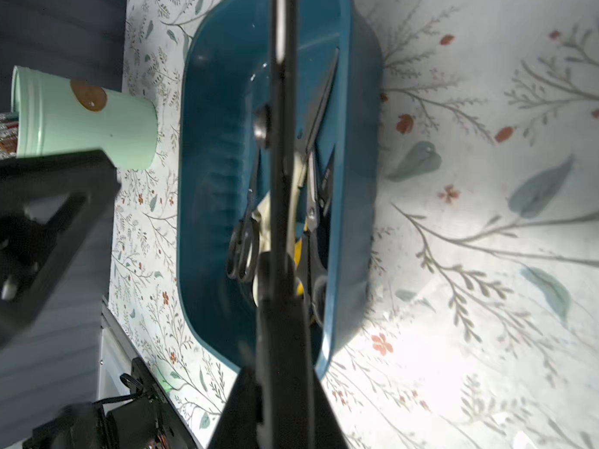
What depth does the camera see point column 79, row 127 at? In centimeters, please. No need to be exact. 35
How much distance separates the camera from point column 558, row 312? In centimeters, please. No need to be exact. 15
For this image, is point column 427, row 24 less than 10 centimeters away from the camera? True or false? false
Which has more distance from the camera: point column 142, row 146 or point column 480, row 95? point column 142, row 146
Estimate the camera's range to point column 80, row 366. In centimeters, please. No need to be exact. 62
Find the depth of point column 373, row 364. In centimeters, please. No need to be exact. 21
